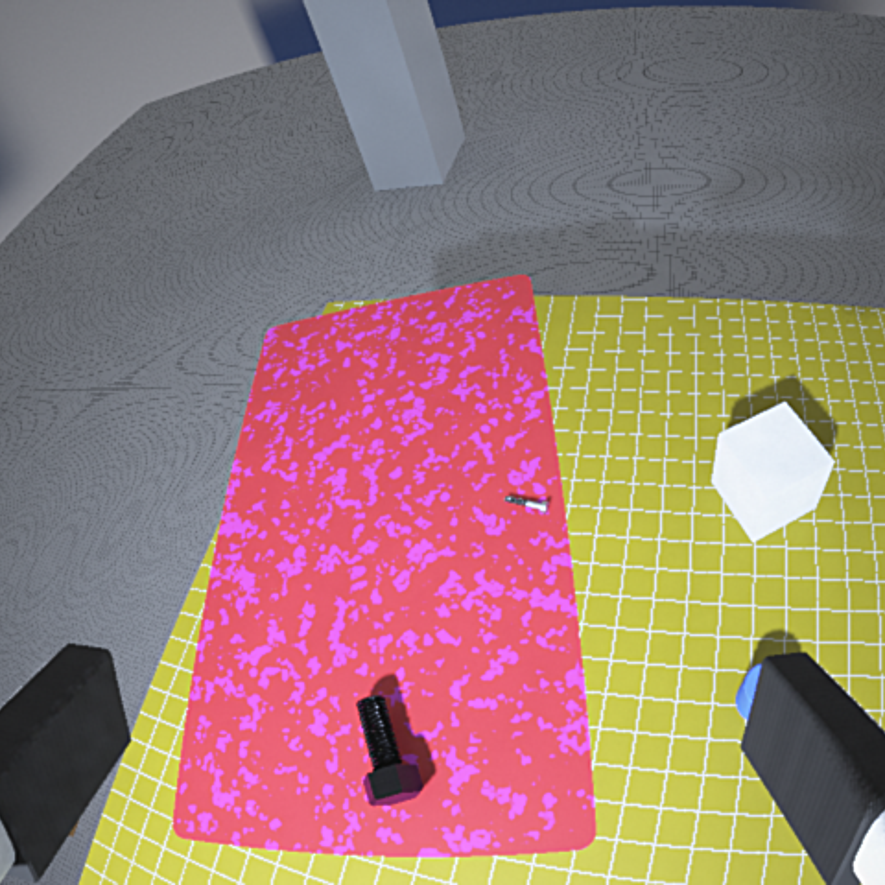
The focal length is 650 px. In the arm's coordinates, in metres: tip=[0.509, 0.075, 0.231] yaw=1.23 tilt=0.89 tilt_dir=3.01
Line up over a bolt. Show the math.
Bolt: at (386, 756)
Where the gripper would land if lowered straight down: (567, 830)
Offset right in the image ≈ -0.104 m
Offset up in the image ≈ 0.048 m
Image right, in the arm's axes = (cos(yaw), sin(yaw)) = (cos(1.23), sin(1.23)) = (0.334, 0.942)
Image up, in the arm's axes = (-sin(yaw), cos(yaw)) = (-0.942, 0.334)
Move = offset right · image right + offset up · image up = -0.104 · (0.334, 0.942) + 0.048 · (-0.942, 0.334) = (-0.080, -0.082) m
Goal = tip + move = (0.509, 0.075) + (-0.080, -0.082) = (0.429, -0.007) m
Distance to move = √((-0.080)² + (-0.082)²) = 0.115 m
Lined up before the move (within 0.02 m)? 0.115 ≥ 0.02, so no
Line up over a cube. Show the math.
Cube: at (769, 471)
Where the gripper would land if lowered straight down: (567, 830)
Offset right in the image ≈ 0.150 m
Offset up in the image ≈ 0.192 m
Image right, in the arm's axes = (cos(yaw), sin(yaw)) = (cos(1.23), sin(1.23)) = (0.334, 0.942)
Image up, in the arm's axes = (-sin(yaw), cos(yaw)) = (-0.942, 0.334)
Move = offset right · image right + offset up · image up = 0.150 · (0.334, 0.942) + 0.192 · (-0.942, 0.334) = (-0.131, 0.205) m
Goal = tip + move = (0.509, 0.075) + (-0.131, 0.205) = (0.378, 0.280) m
Distance to move = √((-0.131)² + 0.205²) = 0.243 m
Lined up before the move (within 0.02 m)? 0.243 ≥ 0.02, so no
